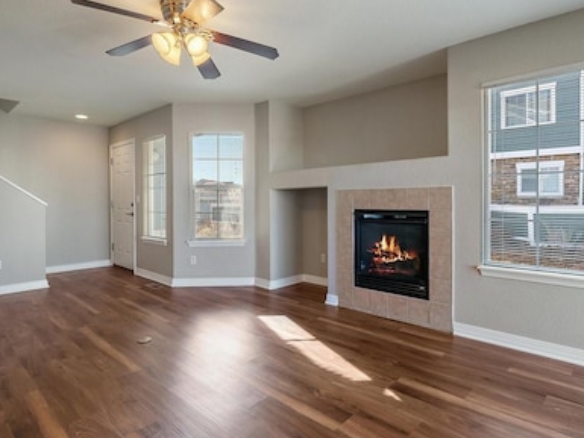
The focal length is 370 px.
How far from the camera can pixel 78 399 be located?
7.92 ft

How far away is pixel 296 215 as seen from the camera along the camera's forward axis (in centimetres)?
564

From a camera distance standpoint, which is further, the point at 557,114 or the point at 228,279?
the point at 228,279

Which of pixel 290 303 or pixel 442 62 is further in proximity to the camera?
pixel 290 303

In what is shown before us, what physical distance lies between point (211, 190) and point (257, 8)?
3175 mm

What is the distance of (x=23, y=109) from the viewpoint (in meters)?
5.85

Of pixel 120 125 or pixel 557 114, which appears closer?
pixel 557 114

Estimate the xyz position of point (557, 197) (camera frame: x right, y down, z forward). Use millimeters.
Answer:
(2094, -171, 2733)

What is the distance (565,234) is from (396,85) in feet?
8.56

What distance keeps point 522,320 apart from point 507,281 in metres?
0.32

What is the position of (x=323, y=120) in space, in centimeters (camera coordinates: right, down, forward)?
(50, -146, 533)

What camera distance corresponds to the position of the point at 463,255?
323cm

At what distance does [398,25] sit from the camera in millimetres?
2834

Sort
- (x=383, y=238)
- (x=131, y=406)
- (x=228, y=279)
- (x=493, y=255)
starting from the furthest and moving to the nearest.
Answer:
(x=228, y=279)
(x=383, y=238)
(x=493, y=255)
(x=131, y=406)

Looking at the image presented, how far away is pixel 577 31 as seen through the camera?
2536mm

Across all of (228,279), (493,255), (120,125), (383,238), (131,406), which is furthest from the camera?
(120,125)

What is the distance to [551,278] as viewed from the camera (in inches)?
107

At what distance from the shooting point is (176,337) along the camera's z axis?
3.44 metres

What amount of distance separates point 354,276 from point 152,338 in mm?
2128

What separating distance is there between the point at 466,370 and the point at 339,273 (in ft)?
6.27

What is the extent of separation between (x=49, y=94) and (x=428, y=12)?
4.80 meters

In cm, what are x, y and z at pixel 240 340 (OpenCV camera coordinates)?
(-43, 105, 331)

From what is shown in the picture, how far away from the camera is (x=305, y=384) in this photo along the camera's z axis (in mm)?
2494
